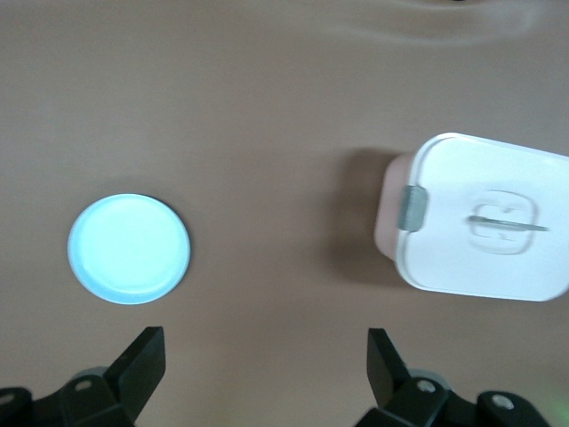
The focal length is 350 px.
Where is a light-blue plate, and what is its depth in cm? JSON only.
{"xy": [129, 251], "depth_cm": 57.9}
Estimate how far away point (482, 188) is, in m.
0.514
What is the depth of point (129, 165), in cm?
56.6
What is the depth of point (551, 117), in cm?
69.6
